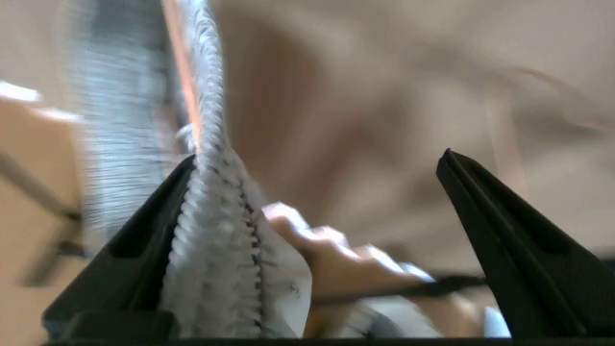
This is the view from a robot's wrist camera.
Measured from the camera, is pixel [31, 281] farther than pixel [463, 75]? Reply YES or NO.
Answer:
YES.
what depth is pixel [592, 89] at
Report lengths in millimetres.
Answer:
Around 372 mm.
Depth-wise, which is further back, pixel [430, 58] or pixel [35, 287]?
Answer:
Pixel [35, 287].
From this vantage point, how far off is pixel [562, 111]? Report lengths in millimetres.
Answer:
Around 409 mm.
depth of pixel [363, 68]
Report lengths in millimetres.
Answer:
Around 419 mm.
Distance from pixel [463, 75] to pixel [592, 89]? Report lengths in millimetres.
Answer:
Around 150 mm.
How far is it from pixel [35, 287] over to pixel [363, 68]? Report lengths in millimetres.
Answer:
Around 979 mm.
